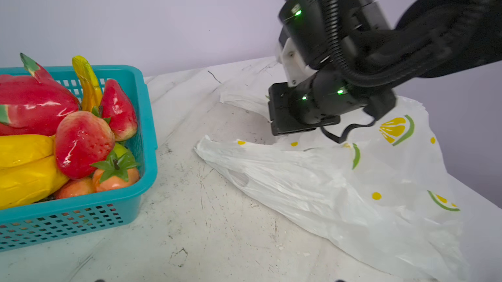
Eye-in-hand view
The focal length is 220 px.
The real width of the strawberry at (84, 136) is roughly 66 mm.
